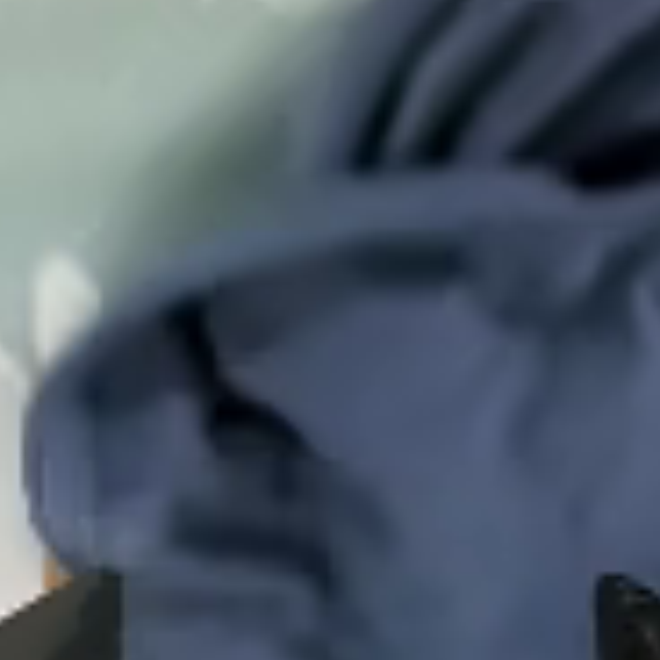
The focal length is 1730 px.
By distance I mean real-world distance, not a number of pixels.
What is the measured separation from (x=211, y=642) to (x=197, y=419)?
4.0 centimetres

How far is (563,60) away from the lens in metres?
0.326

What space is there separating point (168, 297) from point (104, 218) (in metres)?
0.021

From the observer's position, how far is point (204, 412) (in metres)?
0.312

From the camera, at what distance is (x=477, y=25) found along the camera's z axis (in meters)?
0.323

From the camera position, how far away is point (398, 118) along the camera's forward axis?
32.6 cm

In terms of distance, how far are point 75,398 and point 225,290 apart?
0.033 metres

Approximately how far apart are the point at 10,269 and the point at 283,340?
1.96 inches

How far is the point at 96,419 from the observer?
0.307 m

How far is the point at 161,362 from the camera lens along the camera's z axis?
0.310 meters

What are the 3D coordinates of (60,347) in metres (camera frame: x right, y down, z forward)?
(-0.048, 0.003, 0.312)

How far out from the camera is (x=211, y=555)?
30.9 centimetres

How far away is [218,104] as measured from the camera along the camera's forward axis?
31.9 cm

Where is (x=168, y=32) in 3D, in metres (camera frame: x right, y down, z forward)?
(-0.029, -0.054, 0.315)

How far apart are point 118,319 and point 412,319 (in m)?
0.052

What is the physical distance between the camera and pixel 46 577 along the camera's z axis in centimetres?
31.5

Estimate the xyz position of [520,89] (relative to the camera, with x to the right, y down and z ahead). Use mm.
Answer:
(36, -46, 327)
